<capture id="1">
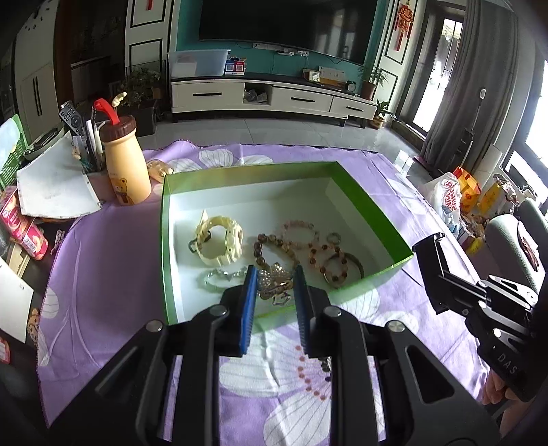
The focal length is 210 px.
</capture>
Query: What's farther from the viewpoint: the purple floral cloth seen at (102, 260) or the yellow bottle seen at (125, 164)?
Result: the yellow bottle
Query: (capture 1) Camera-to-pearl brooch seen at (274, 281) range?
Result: approx. 12.1 centimetres
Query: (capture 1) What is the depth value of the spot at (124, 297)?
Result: approx. 19.4 centimetres
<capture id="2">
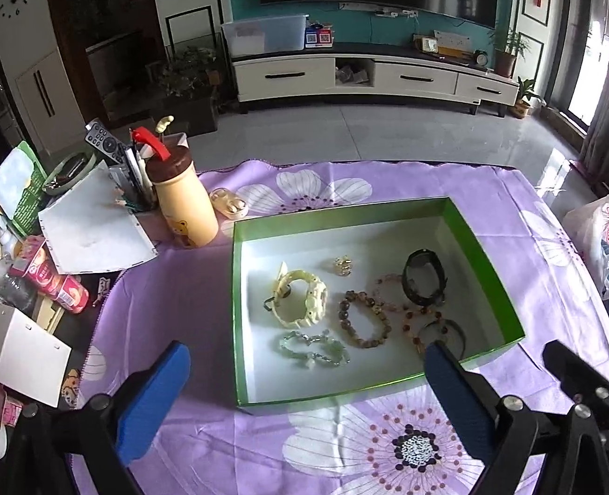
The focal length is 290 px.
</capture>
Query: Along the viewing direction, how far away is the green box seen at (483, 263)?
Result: approx. 28.0 centimetres
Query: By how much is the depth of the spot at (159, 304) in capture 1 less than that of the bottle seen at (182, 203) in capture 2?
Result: 13.8 centimetres
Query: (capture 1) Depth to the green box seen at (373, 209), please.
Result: approx. 27.9 centimetres
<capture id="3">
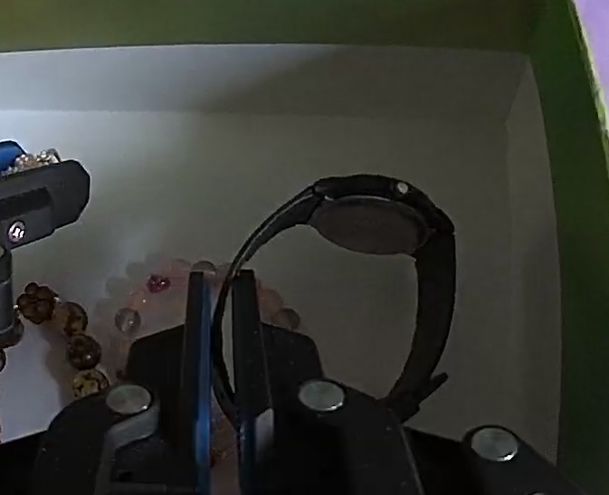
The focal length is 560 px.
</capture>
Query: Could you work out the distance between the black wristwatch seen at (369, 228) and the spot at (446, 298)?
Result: approx. 2.8 centimetres
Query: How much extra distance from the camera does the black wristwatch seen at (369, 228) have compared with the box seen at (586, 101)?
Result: approx. 3.5 centimetres
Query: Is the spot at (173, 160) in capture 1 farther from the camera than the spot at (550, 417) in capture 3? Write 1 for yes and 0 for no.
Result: 1
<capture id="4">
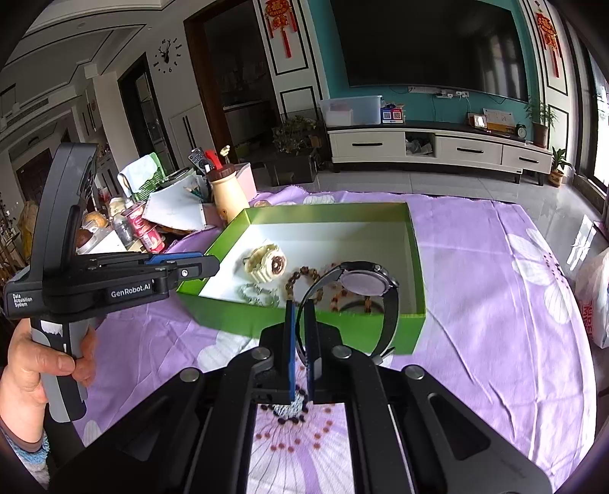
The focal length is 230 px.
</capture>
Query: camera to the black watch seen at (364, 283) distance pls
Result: approx. 13.3 centimetres
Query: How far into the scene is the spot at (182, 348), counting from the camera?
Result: approx. 26.6 centimetres
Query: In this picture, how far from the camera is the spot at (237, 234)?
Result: approx. 38.4 centimetres
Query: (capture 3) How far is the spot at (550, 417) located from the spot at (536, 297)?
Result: approx. 3.6 centimetres
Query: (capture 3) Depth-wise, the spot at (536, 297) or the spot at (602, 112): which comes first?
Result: the spot at (602, 112)
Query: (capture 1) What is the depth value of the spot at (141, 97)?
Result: approx. 129.9 centimetres
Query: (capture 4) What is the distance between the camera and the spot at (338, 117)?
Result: approx. 159.2 centimetres
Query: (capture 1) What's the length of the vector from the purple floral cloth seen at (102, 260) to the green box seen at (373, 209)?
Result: approx. 39.4 centimetres
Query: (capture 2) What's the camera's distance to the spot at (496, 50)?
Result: approx. 145.4 centimetres
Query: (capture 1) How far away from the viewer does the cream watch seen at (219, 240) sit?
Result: approx. 28.0 centimetres
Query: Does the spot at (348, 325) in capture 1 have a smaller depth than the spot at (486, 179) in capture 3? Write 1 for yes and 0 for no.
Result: 1
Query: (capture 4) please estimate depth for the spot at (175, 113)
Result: approx. 229.8 centimetres
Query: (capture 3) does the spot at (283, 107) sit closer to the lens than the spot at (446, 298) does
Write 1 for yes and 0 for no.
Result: 0
